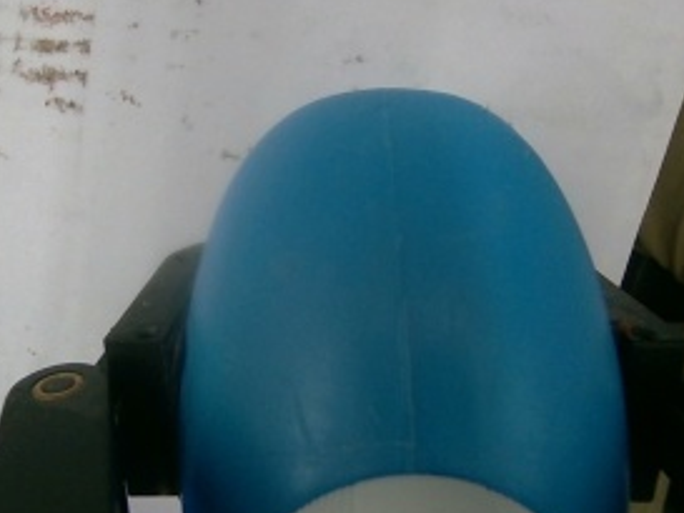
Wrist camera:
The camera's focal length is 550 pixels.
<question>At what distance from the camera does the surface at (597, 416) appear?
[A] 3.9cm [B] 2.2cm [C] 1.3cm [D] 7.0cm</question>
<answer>[D] 7.0cm</answer>
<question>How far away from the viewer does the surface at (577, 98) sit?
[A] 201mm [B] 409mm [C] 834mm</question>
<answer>[A] 201mm</answer>
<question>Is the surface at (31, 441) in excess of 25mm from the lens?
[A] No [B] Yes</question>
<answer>[B] Yes</answer>
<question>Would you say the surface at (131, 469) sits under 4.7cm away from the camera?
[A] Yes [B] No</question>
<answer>[B] No</answer>
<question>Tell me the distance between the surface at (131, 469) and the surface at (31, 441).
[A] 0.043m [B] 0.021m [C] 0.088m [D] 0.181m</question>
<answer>[B] 0.021m</answer>
